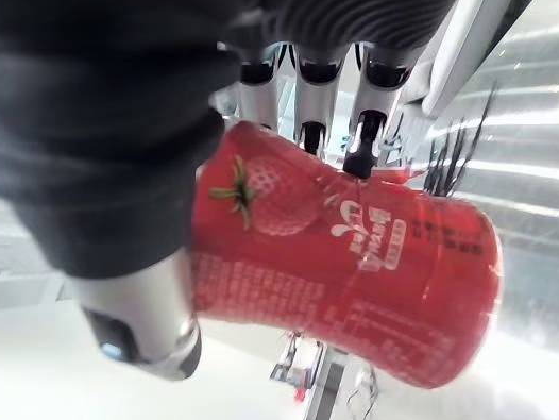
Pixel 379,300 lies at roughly 0.092 m from the camera.
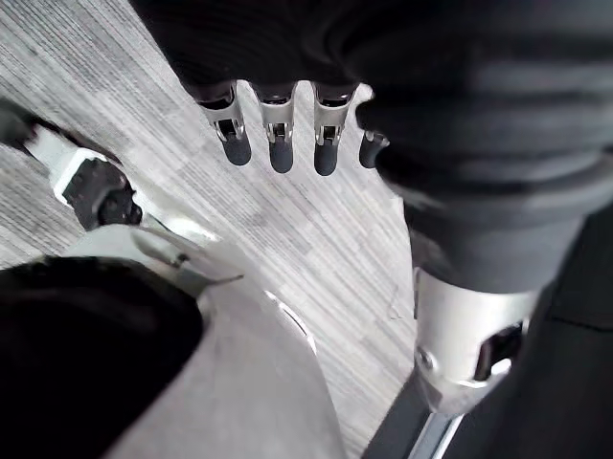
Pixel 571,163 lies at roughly 0.053 m from the camera.
